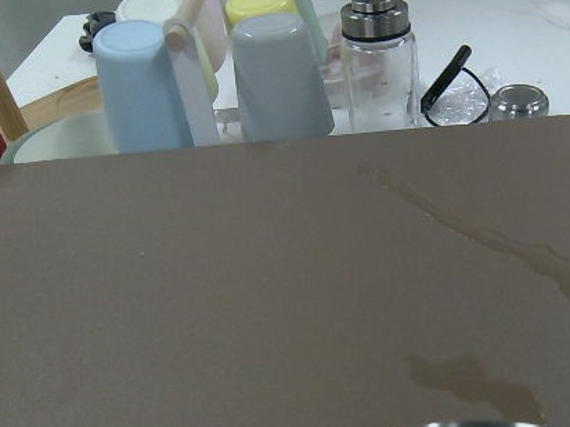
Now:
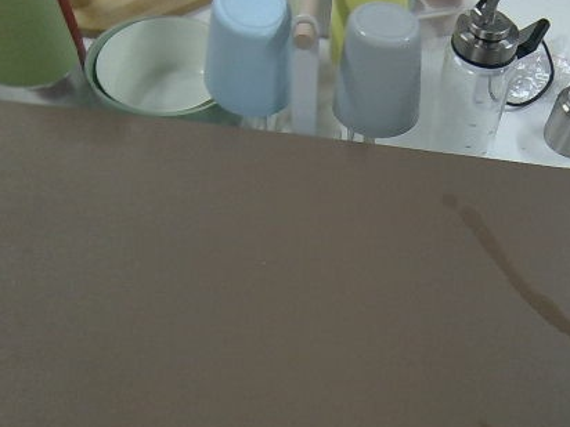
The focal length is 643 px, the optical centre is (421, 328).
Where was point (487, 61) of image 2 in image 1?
[380, 33]
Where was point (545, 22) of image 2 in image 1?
[467, 48]
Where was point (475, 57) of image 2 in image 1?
[368, 33]
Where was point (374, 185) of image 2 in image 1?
[275, 170]
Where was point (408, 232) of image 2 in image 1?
[315, 200]
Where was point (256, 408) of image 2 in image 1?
[121, 386]
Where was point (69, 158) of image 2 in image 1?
out of view
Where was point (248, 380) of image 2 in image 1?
[114, 360]
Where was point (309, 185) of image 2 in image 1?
[203, 182]
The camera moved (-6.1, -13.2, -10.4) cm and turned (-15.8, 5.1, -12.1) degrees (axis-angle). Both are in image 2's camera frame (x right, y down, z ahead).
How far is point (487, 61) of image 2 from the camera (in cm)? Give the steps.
Same point in image 1: (380, 33)
Lens distortion: small
Without the rotation = (380, 33) rotated by (15.8, -5.1, 12.1) degrees = (406, -231)
Disparity in y = -231 − 61 = -292 px
Pixels from centre = -231 − 328 = -559 px
Depth = (focal length × move down − pixels from centre × move ahead) ÷ disparity = (643 × (-13.2) − (-559) × (-10.4)) ÷ (-292) = (-8487.6 − 5813.6) ÷ (-292) = -14301.2 ÷ (-292) = 49.0 cm
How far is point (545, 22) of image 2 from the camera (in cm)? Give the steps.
Same point in image 1: (467, 48)
Lens distortion: small
Without the rotation = (467, 48) rotated by (15.8, -5.1, 12.1) degrees = (501, -180)
Disparity in y = -180 − 22 = -202 px
Pixels from centre = -180 − 328 = -508 px
Depth = (focal length × move down − pixels from centre × move ahead) ÷ disparity = (643 × (-13.2) − (-508) × (-10.4)) ÷ (-202) = (-8487.6 − 5283.2) ÷ (-202) = -13770.8 ÷ (-202) = 68.2 cm
